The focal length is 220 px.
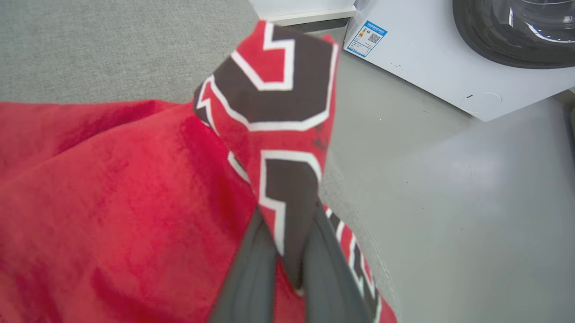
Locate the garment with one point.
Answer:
(112, 202)

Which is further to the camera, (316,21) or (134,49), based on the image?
(316,21)

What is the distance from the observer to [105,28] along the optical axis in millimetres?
162

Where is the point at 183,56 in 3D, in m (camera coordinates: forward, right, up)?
(0.174, -0.082, 0.083)

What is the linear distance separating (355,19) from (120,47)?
683mm

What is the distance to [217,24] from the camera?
0.653 feet

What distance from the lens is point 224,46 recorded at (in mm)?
192

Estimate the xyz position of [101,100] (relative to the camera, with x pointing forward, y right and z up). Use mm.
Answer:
(143, -123, 39)

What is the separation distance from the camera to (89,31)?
15.7 cm

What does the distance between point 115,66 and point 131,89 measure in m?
0.023

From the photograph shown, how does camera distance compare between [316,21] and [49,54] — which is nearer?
[49,54]

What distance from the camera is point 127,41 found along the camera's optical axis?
163 mm

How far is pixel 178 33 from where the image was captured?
18.0 centimetres

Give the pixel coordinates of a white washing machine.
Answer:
(448, 58)

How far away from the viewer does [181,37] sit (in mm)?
180

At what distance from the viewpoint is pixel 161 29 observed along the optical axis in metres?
0.176

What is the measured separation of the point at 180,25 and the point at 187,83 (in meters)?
0.060

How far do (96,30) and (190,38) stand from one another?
6.7 cm

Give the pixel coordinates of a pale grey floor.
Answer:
(471, 202)
